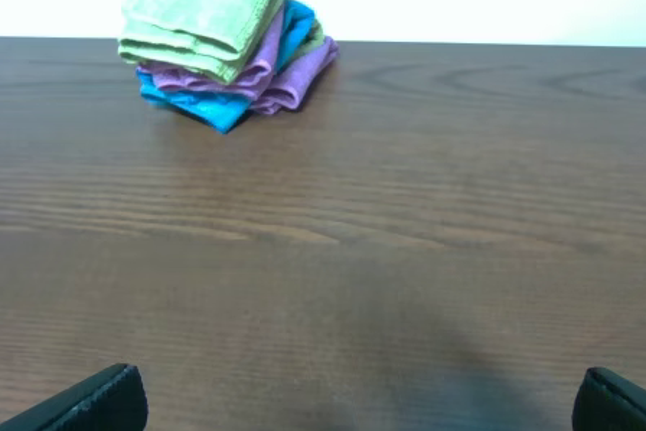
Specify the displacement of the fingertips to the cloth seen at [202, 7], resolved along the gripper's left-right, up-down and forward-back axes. 12.1cm left, 6.4cm up, 33.2cm forward.
